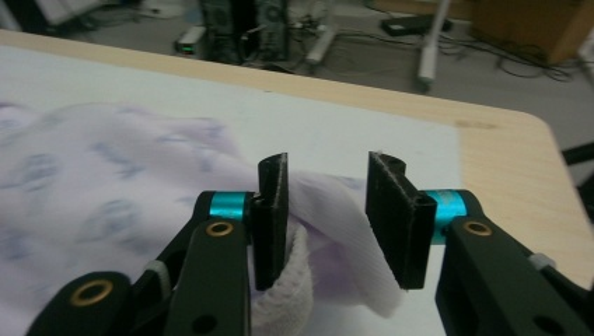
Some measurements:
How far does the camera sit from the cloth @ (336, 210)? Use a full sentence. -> Relative to the camera, the cloth @ (336, 210) sits at a depth of 4.4 inches.
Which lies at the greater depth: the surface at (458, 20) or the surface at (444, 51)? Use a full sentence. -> From the camera's viewpoint, the farther of the surface at (458, 20) and the surface at (444, 51) is the surface at (458, 20).
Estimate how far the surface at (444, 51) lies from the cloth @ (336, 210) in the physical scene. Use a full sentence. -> A straight line from the cloth @ (336, 210) to the surface at (444, 51) would be 78.4 inches long.
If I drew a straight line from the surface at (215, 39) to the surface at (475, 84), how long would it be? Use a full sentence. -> Measured point to point, the surface at (215, 39) and the surface at (475, 84) are 52.5 inches apart.
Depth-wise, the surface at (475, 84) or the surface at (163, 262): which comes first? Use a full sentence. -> Measured from the camera, the closer of the surface at (475, 84) and the surface at (163, 262) is the surface at (163, 262).
